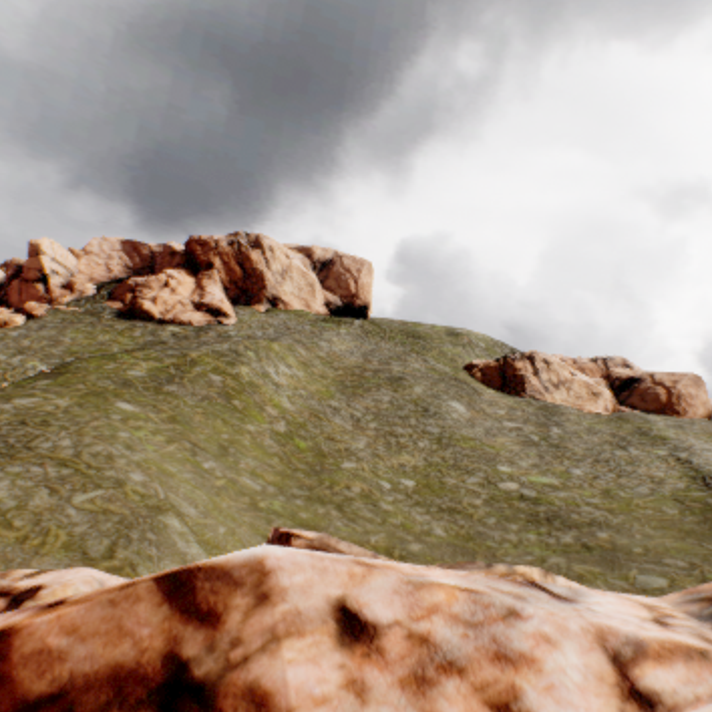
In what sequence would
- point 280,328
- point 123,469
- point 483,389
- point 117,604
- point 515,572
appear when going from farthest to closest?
point 280,328 > point 483,389 > point 123,469 > point 515,572 > point 117,604

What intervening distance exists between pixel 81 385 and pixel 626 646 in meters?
33.0

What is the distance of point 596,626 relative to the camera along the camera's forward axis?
4942 mm

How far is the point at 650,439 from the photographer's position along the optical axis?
4694 cm

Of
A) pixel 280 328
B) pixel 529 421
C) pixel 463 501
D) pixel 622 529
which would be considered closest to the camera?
pixel 622 529

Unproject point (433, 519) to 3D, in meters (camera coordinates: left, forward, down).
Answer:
(-3.69, 29.34, 7.64)

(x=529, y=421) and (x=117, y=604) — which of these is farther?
(x=529, y=421)

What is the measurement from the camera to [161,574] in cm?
500

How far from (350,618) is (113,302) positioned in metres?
79.2

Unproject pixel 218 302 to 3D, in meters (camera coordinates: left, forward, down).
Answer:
(15.51, 77.40, -5.99)

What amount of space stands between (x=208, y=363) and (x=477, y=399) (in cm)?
2558

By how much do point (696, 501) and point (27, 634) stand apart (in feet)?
113

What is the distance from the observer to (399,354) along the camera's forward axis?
73729 mm

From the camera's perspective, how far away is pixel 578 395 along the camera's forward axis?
63083 mm

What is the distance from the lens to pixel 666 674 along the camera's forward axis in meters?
4.74

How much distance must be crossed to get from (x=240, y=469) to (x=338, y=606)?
26046 mm

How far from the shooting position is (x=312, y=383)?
169 feet

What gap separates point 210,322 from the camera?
76029 millimetres

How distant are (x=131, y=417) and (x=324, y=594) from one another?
1071 inches

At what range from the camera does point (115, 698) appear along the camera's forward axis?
4.27 m

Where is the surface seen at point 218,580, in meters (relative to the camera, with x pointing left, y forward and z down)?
(0.97, 4.78, 1.64)

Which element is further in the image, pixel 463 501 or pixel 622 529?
pixel 463 501

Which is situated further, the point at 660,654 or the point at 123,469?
the point at 123,469
